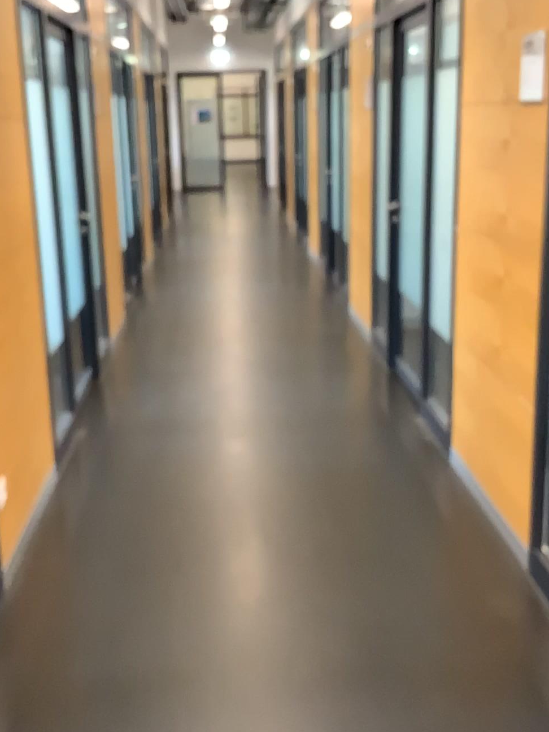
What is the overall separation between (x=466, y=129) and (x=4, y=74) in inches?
72.5

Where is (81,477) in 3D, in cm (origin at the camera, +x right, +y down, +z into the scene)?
(-87, 50, 411)

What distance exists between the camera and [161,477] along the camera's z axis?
409cm

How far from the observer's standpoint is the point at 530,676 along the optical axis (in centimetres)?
264

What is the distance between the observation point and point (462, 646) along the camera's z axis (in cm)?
280

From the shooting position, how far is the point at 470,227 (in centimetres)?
376

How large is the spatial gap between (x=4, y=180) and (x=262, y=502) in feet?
5.36

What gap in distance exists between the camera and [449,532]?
3.53 m

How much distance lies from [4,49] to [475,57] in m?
1.82

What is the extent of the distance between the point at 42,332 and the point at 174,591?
4.66ft

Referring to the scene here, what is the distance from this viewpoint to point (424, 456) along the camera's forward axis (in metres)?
4.29

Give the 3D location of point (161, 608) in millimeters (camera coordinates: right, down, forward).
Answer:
(-370, 791, 3025)

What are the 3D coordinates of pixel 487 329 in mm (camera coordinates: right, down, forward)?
(820, -143, 3553)

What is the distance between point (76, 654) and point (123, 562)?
58cm

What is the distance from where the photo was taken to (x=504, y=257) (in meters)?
3.26

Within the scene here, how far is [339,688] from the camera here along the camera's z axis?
261 cm

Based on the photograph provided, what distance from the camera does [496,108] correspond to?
10.9ft
